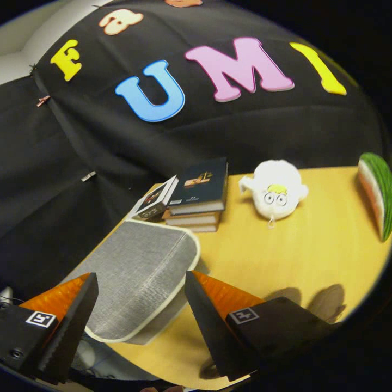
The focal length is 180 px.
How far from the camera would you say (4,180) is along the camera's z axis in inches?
21.66

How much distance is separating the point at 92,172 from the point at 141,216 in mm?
656

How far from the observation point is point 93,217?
989 mm

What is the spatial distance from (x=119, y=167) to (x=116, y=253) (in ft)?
2.65

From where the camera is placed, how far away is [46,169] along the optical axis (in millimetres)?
781

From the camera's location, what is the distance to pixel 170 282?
281 mm

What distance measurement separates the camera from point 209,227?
53.4 cm

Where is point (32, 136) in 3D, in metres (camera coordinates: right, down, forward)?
(-0.974, -0.468, 0.707)

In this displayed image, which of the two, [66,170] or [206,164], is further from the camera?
[66,170]

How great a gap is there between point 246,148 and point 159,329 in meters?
0.78

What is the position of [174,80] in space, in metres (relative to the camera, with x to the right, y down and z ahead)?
(-0.042, -0.571, 0.619)

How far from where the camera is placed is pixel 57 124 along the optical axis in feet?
2.79

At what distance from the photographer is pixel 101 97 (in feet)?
2.38

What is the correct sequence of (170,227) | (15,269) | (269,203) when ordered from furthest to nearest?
1. (15,269)
2. (269,203)
3. (170,227)

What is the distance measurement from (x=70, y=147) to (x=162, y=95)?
2.403 ft

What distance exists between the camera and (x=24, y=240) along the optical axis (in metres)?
0.61

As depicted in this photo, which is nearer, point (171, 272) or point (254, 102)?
point (171, 272)
